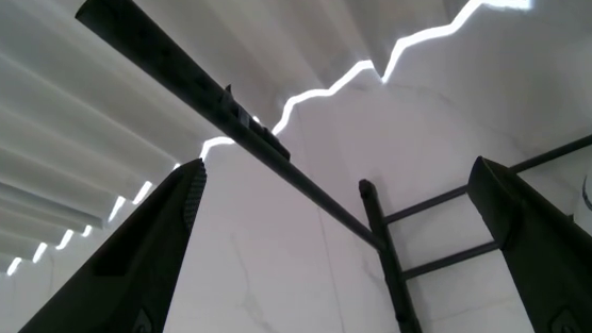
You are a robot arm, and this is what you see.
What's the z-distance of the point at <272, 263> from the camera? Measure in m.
0.999 meters.
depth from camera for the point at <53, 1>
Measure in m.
0.849 meters.
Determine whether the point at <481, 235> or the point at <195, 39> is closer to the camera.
The point at <481, 235>.
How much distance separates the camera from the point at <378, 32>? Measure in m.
1.071 meters.
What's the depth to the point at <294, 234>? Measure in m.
1.002 meters.
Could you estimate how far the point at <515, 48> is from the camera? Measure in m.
0.909 meters.
